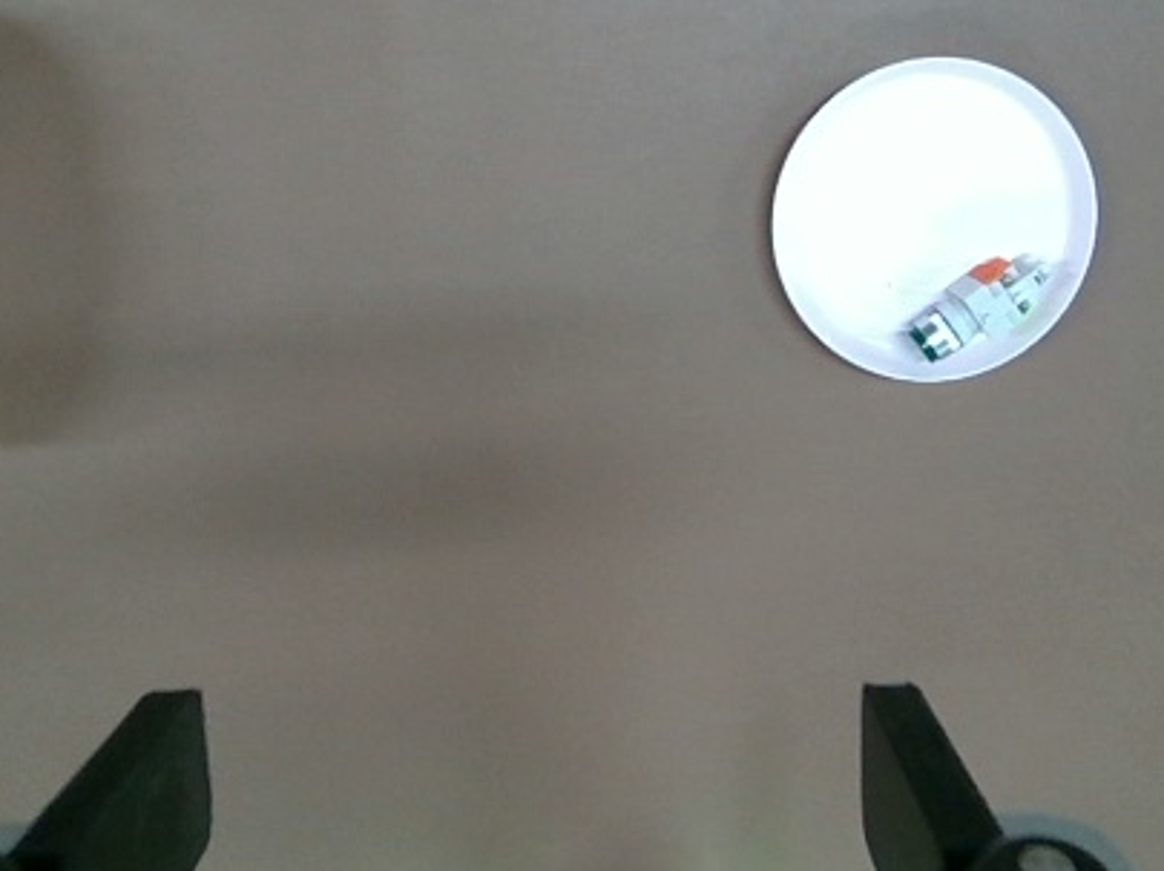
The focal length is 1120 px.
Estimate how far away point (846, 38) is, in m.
0.632
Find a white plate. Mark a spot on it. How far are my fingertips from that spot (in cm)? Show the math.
Where the fingertips would meet: pixel (533, 708), depth: about 16.4 cm
White plate: pixel (935, 168), depth: about 63.8 cm
Ahead = object depth - fingertip depth = 63.8 - 16.4 = 47.4 cm
Right of the fingertips: about 19.9 cm
Down from the fingertips: about -13.7 cm
Total distance = sqrt(ahead^2 + right^2 + down^2) = sqrt(47.4^2 + 19.9^2 + (-13.7)^2) = 53.2 cm
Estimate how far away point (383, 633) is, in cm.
69.3
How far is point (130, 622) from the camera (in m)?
0.693
